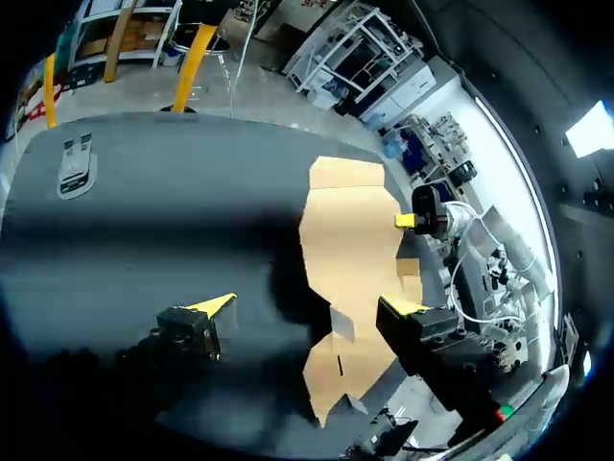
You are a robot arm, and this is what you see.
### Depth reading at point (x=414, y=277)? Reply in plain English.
In camera coordinates, point (x=414, y=277) has a depth of 0.36 m.

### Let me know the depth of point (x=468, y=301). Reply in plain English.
The z-distance from the camera to point (x=468, y=301) is 1.00 m.

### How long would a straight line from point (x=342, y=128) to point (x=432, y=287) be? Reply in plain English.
The distance of point (x=342, y=128) from point (x=432, y=287) is about 2.79 m.

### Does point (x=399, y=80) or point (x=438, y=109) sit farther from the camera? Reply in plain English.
From the camera's viewpoint, the farther of point (x=399, y=80) and point (x=438, y=109) is point (x=438, y=109).

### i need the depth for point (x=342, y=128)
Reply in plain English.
The depth of point (x=342, y=128) is 2.81 m.

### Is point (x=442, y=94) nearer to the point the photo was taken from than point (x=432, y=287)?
No.

